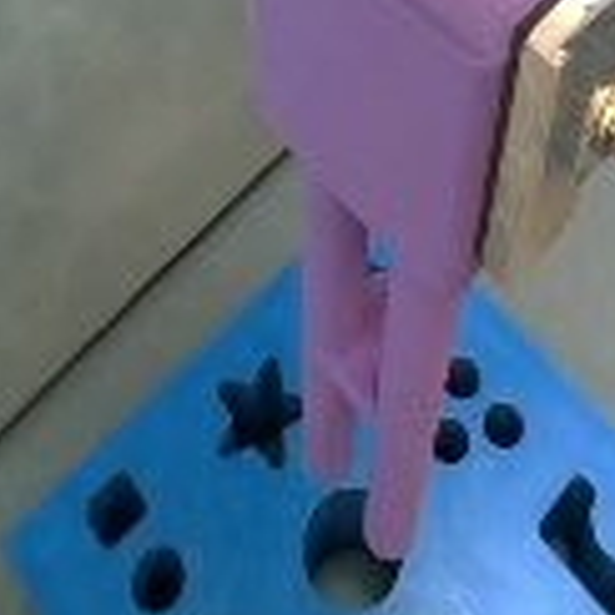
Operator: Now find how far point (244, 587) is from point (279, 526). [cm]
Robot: 2.4 cm.
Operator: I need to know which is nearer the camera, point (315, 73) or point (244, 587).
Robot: Point (315, 73).
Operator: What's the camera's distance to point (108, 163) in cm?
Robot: 44.0 cm.
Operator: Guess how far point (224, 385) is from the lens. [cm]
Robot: 38.0 cm.
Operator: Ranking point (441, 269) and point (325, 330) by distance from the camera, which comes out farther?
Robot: Point (325, 330).
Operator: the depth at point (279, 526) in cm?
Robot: 34.4 cm.
